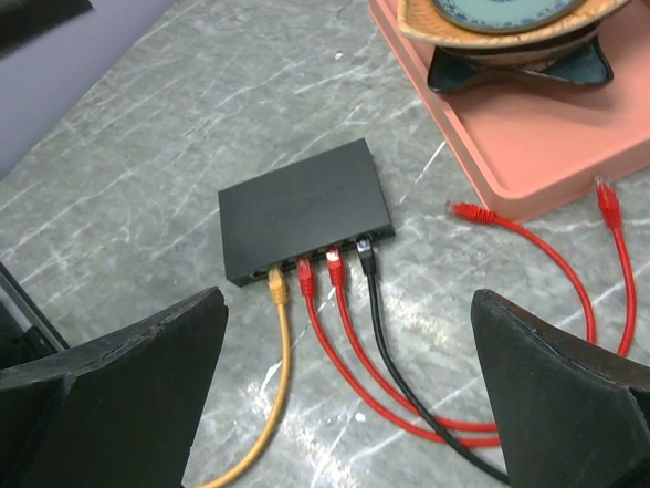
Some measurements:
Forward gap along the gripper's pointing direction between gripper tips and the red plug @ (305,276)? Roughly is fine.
Approx. 6 in.
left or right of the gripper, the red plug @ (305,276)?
Left.
